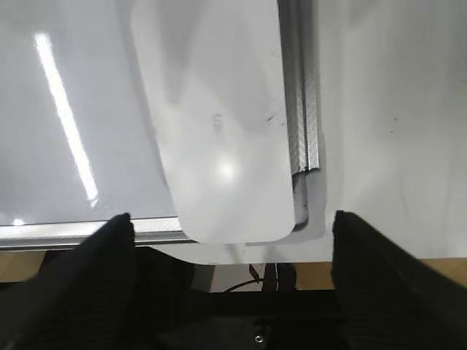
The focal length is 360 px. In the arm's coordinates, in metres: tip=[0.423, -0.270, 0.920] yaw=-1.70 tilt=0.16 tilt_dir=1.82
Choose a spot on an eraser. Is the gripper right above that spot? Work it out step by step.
Eraser: pixel (220, 124)
Spot straight below the gripper: (246, 159)
Error right in the picture ≈ -0.013 m
Error up in the picture ≈ 0.016 m
Picture right, in the arm's axes = (cos(yaw), sin(yaw)) = (cos(-1.70), sin(-1.70)) = (-0.129, -0.992)
Picture up, in the arm's axes = (-sin(yaw), cos(yaw)) = (0.992, -0.129)
Move = error right × picture right + error up × picture up = -0.013 × (-0.129, -0.992) + 0.016 × (0.992, -0.129) = (0.018, 0.011) m
Goal = tip + move = (0.423, -0.270) + (0.018, 0.011) = (0.441, -0.259) m
Length of the move = √(0.018² + 0.011²) = 0.021 m
Lined up (within 0.02 m)? 0.021 ≥ 0.02, so no
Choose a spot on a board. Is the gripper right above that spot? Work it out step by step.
Board: pixel (74, 109)
Spot straight below the gripper: (246, 159)
Error right in the picture ≈ -0.101 m
Error up in the picture ≈ 0.009 m
Picture right, in the arm's axes = (cos(yaw), sin(yaw)) = (cos(-1.70), sin(-1.70)) = (-0.129, -0.992)
Picture up, in the arm's axes = (-sin(yaw), cos(yaw)) = (0.992, -0.129)
Move = error right × picture right + error up × picture up = -0.101 × (-0.129, -0.992) + 0.009 × (0.992, -0.129) = (0.022, 0.099) m
Goal = tip + move = (0.423, -0.270) + (0.022, 0.099) = (0.445, -0.171) m
Length of the move = √(0.022² + 0.099²) = 0.101 m
Lined up (within 0.02 m)? 0.101 ≥ 0.02, so no
